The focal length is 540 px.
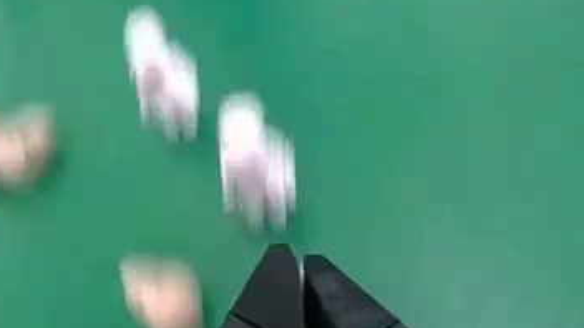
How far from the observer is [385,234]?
5.65 inches

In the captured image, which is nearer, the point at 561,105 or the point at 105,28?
the point at 561,105

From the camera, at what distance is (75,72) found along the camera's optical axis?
204mm

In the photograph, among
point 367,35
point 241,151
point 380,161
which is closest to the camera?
point 241,151

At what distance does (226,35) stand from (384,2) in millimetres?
56

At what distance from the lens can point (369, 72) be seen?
174mm

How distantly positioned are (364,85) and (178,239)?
0.244ft

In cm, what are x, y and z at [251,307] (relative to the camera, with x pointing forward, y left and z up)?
(7.9, 0.6, -2.1)

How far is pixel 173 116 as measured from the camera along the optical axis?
17.2cm

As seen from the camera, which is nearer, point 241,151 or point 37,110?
point 241,151

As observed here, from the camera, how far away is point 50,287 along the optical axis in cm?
15.4

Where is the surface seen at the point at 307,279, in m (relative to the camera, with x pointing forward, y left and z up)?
(0.092, -0.002, -0.020)

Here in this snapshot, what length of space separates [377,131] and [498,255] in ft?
0.160

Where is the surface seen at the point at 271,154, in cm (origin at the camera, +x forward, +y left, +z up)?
(13.8, 0.6, 0.2)

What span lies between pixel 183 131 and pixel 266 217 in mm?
46

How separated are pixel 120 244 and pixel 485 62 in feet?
0.401

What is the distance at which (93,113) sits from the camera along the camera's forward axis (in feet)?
0.622

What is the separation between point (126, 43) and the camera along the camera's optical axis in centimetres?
20.6

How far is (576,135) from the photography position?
0.149 meters

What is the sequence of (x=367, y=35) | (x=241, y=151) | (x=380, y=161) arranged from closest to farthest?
(x=241, y=151)
(x=380, y=161)
(x=367, y=35)

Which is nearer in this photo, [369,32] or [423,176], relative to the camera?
[423,176]

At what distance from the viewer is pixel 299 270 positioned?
95mm

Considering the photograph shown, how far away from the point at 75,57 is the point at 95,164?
0.056 m
